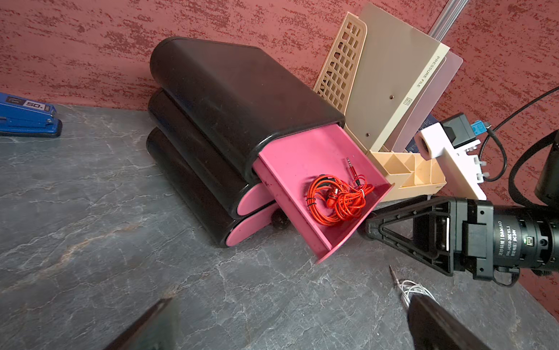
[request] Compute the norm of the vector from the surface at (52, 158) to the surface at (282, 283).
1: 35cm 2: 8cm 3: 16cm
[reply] 1
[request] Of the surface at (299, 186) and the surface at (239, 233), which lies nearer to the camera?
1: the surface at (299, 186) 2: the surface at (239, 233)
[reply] 1
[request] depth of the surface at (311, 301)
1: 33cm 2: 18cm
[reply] 1
